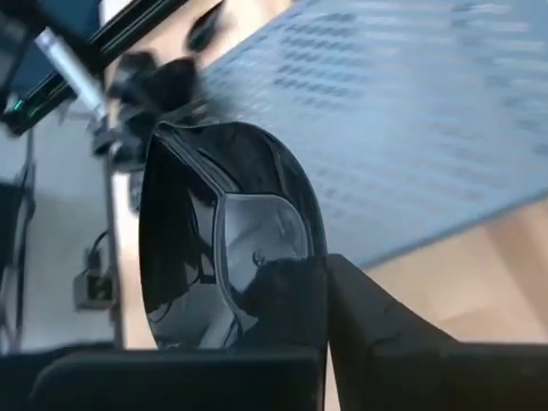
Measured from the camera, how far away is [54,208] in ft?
7.159

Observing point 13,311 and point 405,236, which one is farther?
point 13,311

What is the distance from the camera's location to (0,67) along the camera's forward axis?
29.10 inches

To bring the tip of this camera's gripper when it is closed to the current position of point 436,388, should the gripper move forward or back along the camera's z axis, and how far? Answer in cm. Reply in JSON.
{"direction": "back", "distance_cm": 6.7}

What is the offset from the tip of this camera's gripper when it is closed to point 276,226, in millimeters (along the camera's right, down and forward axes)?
(-14, -12, 19)

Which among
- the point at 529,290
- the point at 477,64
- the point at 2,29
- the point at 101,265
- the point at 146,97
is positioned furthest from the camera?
the point at 2,29

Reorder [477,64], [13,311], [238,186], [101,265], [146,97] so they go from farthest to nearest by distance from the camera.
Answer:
[13,311], [101,265], [146,97], [477,64], [238,186]

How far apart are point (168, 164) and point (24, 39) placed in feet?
2.402

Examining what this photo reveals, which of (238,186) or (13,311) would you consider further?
(13,311)

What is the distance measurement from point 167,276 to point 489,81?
193mm

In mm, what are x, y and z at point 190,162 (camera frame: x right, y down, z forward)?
(-33, -17, 148)

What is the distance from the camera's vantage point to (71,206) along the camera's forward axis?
2103 millimetres

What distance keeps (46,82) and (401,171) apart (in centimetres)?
80.4

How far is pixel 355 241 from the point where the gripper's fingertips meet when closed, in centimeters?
11.3

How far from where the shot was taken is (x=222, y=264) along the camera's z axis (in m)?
0.134

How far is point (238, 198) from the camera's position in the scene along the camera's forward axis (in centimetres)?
13.6

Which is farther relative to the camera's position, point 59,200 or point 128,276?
point 59,200

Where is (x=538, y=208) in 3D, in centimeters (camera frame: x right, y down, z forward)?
(21.3, 0.2, 28.6)

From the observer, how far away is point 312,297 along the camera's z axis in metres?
0.076

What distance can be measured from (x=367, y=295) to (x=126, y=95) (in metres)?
0.306

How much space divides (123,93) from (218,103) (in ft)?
0.274

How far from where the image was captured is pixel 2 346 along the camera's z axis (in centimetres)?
209.6

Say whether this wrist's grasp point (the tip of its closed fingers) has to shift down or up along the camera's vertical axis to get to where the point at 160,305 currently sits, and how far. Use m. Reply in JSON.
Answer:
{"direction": "down", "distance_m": 0.021}

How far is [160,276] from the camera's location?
15.3 centimetres

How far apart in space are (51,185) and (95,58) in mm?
1890

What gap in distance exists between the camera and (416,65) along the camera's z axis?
0.221m

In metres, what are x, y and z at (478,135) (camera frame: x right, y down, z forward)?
(0.108, -0.037, 0.190)
